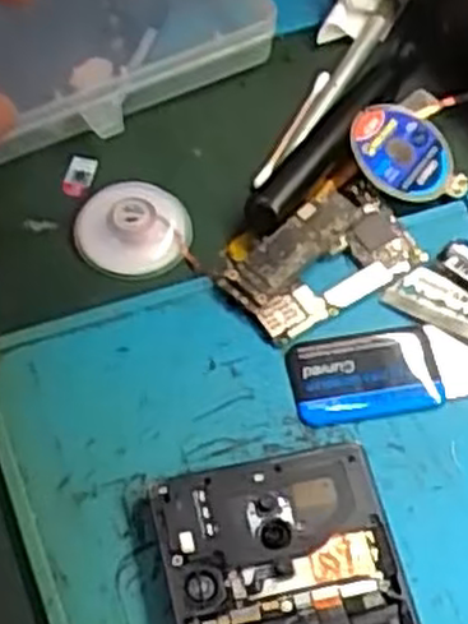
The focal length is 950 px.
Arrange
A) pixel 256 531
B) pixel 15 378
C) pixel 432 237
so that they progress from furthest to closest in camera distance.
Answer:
1. pixel 432 237
2. pixel 15 378
3. pixel 256 531

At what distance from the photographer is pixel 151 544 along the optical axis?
12.21 inches

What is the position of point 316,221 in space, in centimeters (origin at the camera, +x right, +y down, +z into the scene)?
(3.2, -3.4, 37.2)

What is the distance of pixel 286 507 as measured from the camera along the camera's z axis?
0.311 metres

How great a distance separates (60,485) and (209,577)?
6.2 cm

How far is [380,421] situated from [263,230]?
0.294 ft

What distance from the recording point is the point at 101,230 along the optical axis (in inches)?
14.80

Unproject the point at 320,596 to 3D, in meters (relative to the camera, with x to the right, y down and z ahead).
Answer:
(0.028, 0.091, 0.297)

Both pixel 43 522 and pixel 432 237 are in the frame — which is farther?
pixel 432 237

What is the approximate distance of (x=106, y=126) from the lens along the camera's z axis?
39.5cm

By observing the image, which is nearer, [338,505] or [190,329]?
[338,505]

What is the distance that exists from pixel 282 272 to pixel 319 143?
0.199 ft

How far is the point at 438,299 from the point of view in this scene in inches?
14.41

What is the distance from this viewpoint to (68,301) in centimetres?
36.9

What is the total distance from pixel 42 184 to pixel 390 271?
0.144 m

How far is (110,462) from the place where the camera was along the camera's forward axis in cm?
32.8

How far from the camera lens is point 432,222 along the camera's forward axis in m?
0.382

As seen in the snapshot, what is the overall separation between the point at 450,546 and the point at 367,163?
0.156 metres

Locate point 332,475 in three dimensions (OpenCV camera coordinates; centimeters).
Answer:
(3.3, 5.5, 31.8)

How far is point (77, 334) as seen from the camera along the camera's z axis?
0.356 meters

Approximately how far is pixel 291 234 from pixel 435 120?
0.087m

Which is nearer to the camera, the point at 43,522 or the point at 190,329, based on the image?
the point at 43,522

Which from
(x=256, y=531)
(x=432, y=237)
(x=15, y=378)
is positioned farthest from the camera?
(x=432, y=237)
